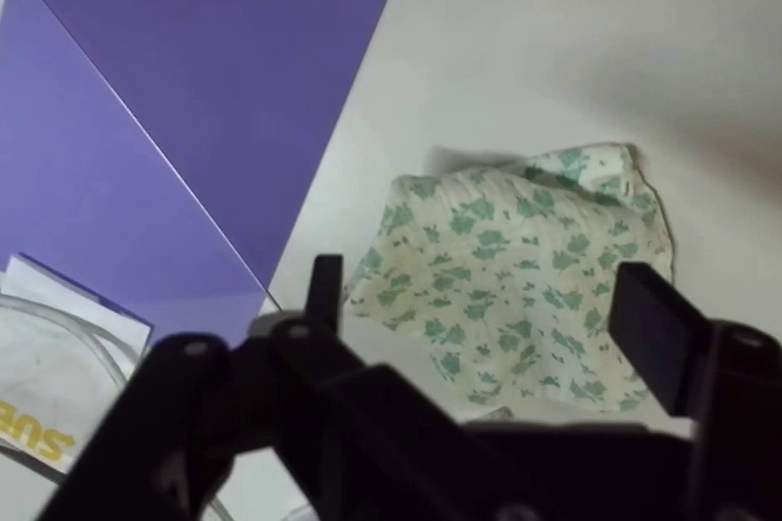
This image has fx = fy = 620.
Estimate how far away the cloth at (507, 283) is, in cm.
46.3
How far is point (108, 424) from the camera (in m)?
0.093
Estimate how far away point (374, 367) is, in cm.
10.1
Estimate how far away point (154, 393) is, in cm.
10.0
